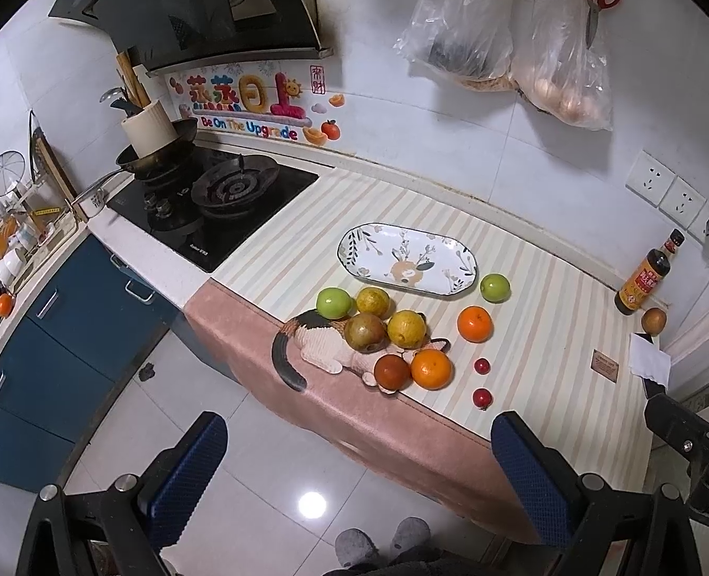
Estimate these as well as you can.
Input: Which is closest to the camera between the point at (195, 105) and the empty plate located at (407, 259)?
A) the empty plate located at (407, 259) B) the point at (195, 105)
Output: A)
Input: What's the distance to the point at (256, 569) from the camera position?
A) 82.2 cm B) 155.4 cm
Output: A)
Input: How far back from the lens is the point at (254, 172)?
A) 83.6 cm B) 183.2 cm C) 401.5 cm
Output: A)
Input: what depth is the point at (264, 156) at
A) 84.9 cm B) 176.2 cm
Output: A)
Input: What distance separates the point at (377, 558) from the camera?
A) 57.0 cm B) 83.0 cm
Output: B)
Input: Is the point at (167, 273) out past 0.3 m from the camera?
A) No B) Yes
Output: B)
